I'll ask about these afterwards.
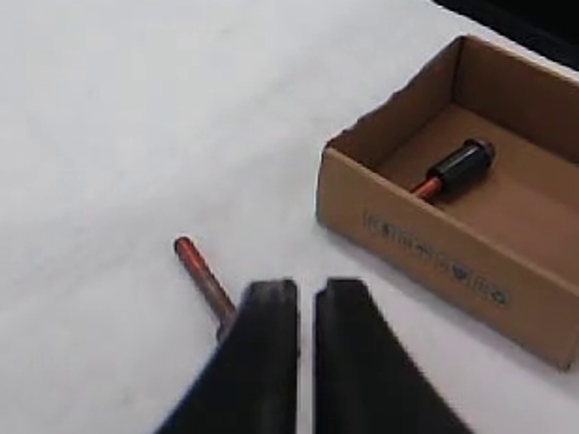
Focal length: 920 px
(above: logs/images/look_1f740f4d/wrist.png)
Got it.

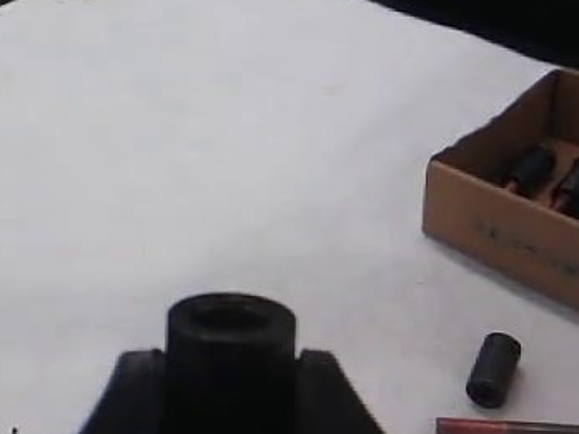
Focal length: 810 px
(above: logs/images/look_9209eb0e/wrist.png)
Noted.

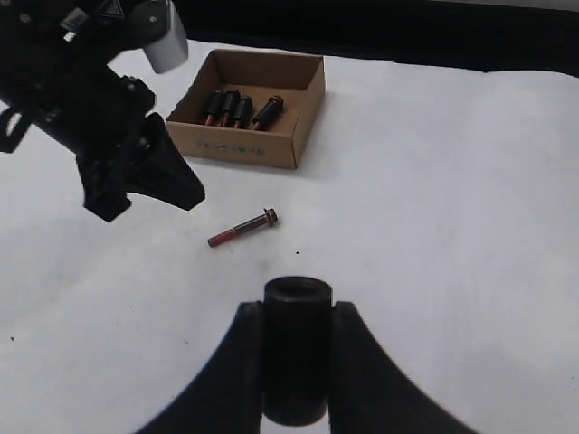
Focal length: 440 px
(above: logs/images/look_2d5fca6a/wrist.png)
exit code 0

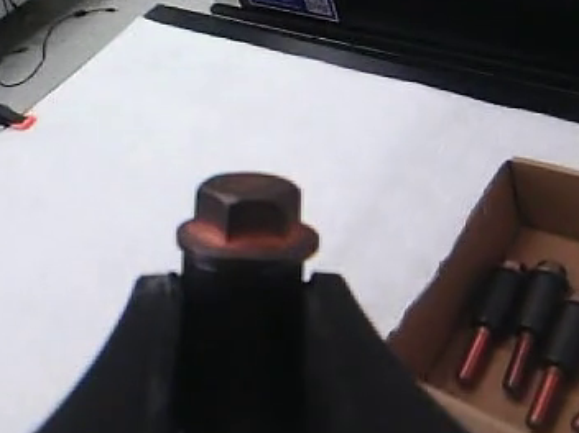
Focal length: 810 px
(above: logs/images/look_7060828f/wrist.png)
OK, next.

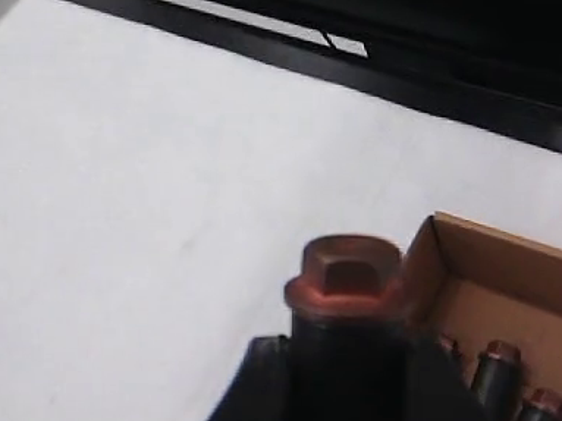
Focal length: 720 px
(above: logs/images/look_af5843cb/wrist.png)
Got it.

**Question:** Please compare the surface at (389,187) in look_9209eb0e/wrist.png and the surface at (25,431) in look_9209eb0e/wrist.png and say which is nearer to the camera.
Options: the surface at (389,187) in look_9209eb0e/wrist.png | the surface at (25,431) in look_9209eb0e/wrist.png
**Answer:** the surface at (25,431) in look_9209eb0e/wrist.png

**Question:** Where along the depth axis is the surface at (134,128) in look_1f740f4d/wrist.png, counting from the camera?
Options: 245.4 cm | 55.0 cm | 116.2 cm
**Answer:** 55.0 cm

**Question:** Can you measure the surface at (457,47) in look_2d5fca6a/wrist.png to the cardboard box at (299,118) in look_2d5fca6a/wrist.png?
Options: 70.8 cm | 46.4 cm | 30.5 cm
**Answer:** 30.5 cm

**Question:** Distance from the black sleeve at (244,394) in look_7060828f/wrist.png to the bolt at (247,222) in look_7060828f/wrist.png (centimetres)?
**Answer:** 2.2 cm

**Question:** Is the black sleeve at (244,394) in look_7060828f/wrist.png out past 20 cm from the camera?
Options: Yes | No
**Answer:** No

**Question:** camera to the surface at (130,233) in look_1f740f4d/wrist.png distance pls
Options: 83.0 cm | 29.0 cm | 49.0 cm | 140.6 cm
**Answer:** 49.0 cm

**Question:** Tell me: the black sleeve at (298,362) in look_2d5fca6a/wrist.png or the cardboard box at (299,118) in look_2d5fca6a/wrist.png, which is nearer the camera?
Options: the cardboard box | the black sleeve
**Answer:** the black sleeve

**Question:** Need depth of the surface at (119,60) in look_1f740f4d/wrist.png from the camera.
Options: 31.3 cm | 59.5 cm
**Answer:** 59.5 cm

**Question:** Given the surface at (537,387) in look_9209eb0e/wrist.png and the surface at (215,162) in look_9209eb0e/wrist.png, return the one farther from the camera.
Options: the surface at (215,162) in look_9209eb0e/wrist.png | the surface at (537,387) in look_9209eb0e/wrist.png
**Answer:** the surface at (215,162) in look_9209eb0e/wrist.png

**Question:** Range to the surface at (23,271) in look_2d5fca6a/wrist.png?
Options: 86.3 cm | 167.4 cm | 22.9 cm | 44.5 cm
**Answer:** 44.5 cm

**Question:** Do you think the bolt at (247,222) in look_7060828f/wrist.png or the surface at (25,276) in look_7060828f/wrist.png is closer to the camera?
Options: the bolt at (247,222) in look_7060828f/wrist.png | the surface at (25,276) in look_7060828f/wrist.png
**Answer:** the bolt at (247,222) in look_7060828f/wrist.png

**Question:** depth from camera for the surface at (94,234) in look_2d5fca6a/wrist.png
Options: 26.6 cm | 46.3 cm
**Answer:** 46.3 cm

